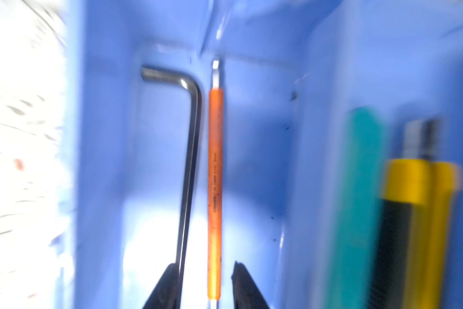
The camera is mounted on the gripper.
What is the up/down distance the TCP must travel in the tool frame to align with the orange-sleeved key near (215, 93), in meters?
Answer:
Up by 0.068 meters.
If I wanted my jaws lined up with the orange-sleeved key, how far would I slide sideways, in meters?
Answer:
Right by 0.008 meters.
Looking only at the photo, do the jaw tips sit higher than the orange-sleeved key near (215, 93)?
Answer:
No.
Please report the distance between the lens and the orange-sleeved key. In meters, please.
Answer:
0.144 meters.
